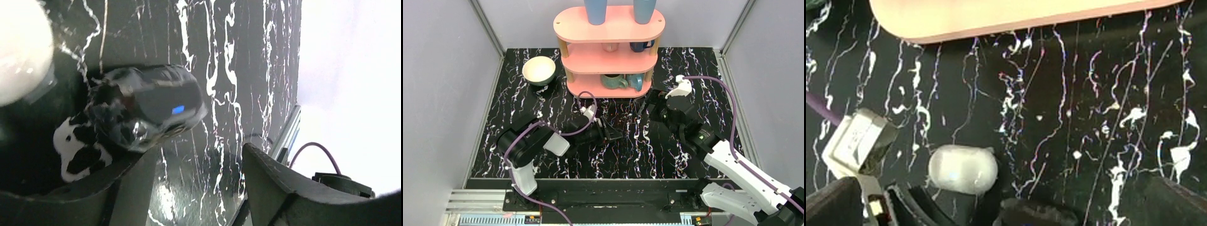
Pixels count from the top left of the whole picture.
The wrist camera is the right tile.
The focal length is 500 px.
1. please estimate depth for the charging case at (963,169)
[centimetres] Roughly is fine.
The charging case at (963,169) sits about 42 centimeters away.
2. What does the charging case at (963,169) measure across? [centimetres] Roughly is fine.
roughly 4 centimeters
